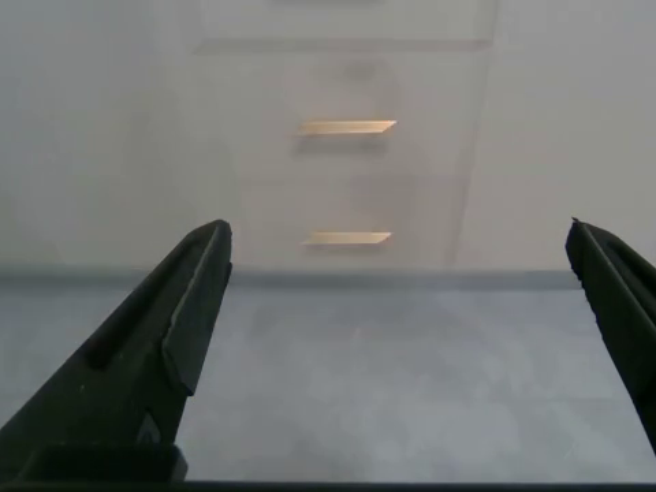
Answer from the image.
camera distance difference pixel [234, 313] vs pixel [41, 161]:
17.8 centimetres
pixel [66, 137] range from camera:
76.6 centimetres
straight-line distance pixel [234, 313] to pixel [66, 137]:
45.7 centimetres
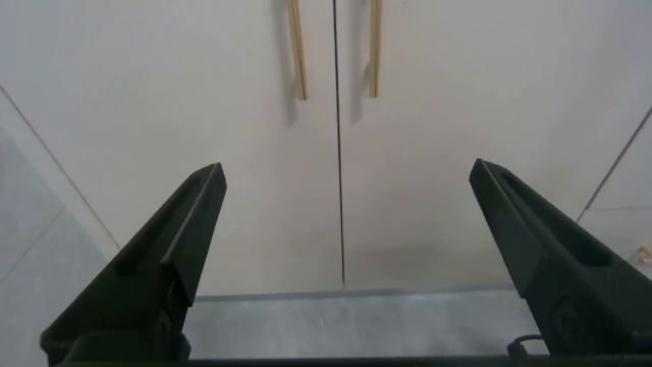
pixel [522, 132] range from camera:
42.8 centimetres
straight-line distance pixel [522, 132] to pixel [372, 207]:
23.2 centimetres
